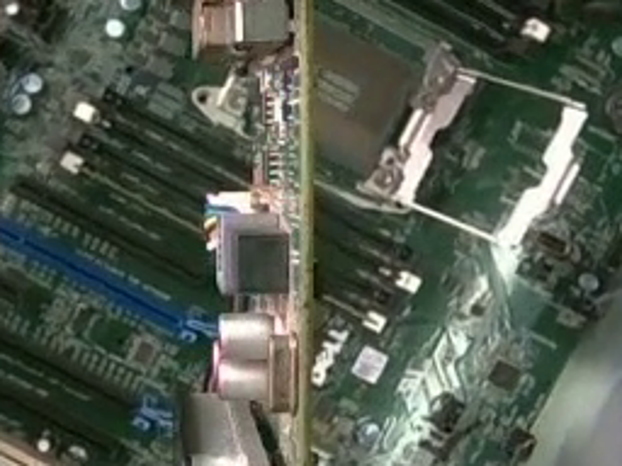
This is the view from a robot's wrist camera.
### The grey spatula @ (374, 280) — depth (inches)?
Not in frame

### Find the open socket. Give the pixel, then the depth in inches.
(475, 139), 16.4 inches

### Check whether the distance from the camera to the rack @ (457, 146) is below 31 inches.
Rack not visible

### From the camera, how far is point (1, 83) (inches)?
15.2

